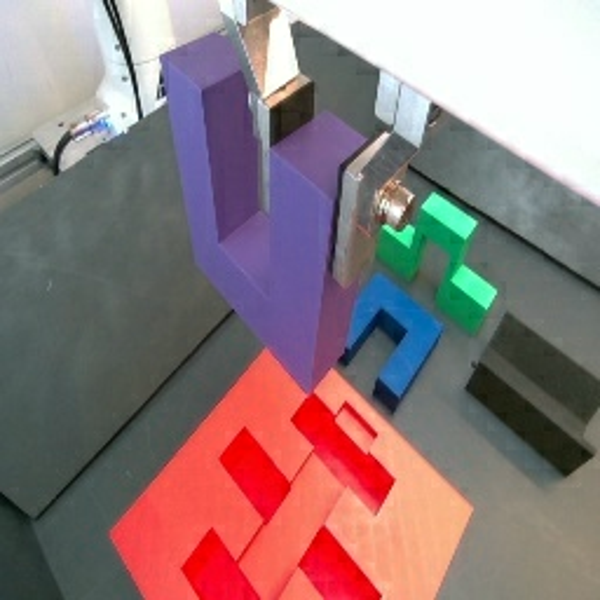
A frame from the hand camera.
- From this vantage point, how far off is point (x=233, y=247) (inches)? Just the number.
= 8.1
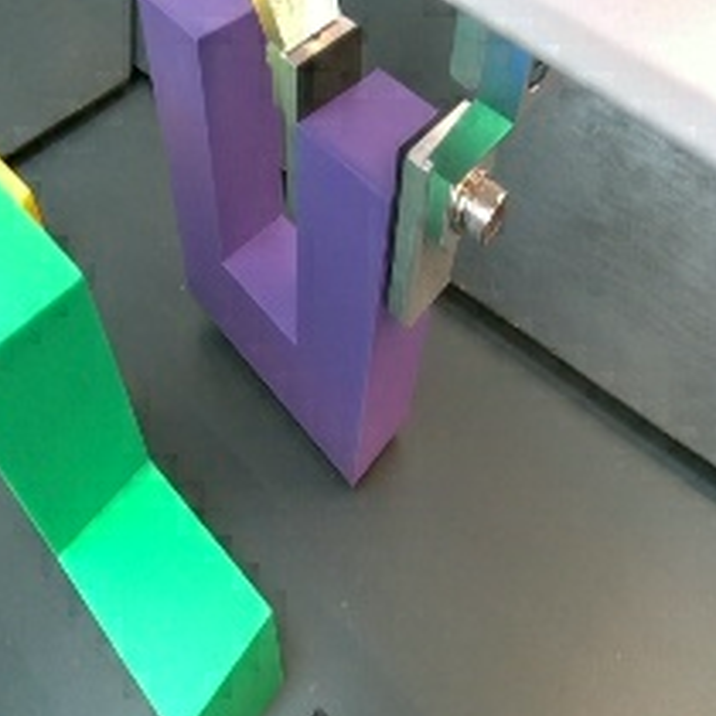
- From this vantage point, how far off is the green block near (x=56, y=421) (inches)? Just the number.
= 4.6
